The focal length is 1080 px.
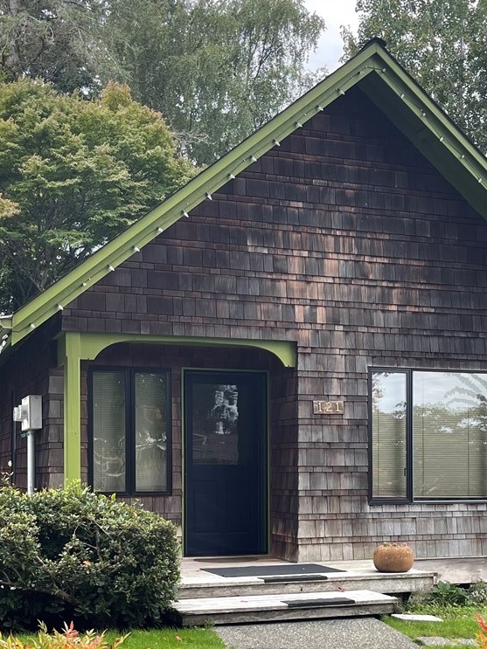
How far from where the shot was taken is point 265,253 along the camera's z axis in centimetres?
1166

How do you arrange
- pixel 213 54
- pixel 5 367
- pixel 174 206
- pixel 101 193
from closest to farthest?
pixel 174 206 < pixel 5 367 < pixel 101 193 < pixel 213 54

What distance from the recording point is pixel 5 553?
28.6 feet

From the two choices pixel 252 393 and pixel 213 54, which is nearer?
pixel 252 393

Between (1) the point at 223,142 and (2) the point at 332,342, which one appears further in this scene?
(1) the point at 223,142

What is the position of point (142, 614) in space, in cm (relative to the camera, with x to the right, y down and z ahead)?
(-86, 246, 908)

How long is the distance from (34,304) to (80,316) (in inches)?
23.0

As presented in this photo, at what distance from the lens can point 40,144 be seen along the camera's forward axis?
2612 centimetres

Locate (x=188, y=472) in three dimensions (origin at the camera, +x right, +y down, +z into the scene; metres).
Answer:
(-0.64, 1.72, 12.54)

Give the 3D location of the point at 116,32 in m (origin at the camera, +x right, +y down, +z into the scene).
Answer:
(-3.49, -8.09, 32.15)

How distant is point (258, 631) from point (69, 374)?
3.30 m

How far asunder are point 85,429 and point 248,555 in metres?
2.46

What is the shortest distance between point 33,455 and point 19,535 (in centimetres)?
366

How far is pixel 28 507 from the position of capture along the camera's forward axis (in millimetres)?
9150

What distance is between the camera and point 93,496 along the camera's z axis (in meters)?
9.47

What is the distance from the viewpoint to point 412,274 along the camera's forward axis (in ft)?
39.6

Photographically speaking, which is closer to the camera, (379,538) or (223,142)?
(379,538)

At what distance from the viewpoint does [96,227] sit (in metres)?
26.5

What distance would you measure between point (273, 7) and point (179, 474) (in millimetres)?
25722

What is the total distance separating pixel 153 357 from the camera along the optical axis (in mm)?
12457

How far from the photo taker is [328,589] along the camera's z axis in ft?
33.9

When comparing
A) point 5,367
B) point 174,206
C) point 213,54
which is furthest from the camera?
point 213,54

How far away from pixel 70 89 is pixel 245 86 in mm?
5271
